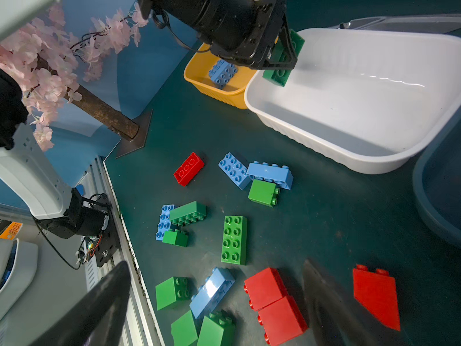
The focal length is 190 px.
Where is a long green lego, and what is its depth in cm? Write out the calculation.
Pixel: (190, 213)
Edges: (170, 219), (206, 208)
Apparent size = √((206 - 170)² + (219 - 208)²) = 38 px
Real size ≈ 7.1 cm
Distance from the camera = focal length · real size / apparent size = 190 · 7.1 / 38 = 35.5 cm
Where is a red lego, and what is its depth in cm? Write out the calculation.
Pixel: (193, 163)
Edges: (177, 181), (199, 157)
Apparent size = √((199 - 177)² + (181 - 157)²) = 33 px
Real size ≈ 6.8 cm
Distance from the camera = focal length · real size / apparent size = 190 · 6.8 / 33 = 39.2 cm
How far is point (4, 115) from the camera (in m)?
0.251
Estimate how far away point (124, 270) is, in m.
0.091
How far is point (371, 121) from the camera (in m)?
0.273
